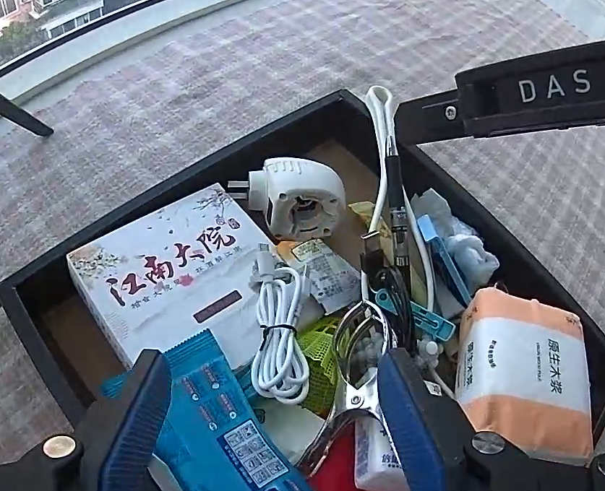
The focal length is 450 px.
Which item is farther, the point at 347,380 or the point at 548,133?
the point at 548,133

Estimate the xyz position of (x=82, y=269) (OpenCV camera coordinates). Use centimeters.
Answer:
(-13.2, 1.5, 24.5)

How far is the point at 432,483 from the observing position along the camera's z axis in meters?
0.071

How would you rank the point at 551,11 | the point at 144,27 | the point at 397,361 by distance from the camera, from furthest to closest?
the point at 551,11
the point at 144,27
the point at 397,361

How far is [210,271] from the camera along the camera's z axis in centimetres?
25.9

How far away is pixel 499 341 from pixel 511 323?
0.014 metres

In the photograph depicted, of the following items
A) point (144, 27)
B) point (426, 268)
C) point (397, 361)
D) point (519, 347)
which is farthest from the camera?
point (144, 27)

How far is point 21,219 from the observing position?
30.0 centimetres

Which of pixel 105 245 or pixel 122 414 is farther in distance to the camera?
pixel 105 245

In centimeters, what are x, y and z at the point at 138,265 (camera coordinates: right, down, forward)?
(-9.8, 1.2, 25.3)

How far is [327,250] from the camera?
28.5cm

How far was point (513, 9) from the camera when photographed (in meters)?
0.689

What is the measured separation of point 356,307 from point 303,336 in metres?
0.034

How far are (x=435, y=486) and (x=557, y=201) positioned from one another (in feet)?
1.463

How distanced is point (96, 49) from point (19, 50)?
0.092 metres

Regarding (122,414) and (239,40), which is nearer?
(122,414)

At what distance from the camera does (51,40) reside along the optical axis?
406 mm

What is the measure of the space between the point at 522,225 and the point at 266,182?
0.853 feet

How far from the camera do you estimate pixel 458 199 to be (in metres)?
0.345

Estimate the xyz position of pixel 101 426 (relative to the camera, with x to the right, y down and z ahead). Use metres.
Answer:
(-0.040, 0.037, 0.078)

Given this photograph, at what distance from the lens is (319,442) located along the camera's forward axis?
217 millimetres

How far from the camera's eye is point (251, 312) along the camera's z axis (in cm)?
24.7

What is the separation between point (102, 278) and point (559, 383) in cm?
27.4
